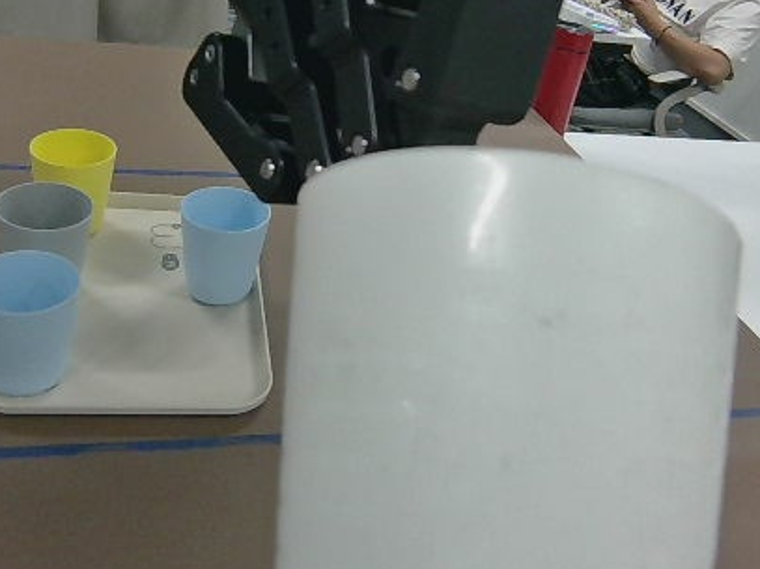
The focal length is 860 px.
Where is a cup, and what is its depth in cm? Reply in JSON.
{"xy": [21, 293], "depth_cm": 64.1}
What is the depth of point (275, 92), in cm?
24.1
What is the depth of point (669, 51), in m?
2.491
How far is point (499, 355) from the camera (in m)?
0.134
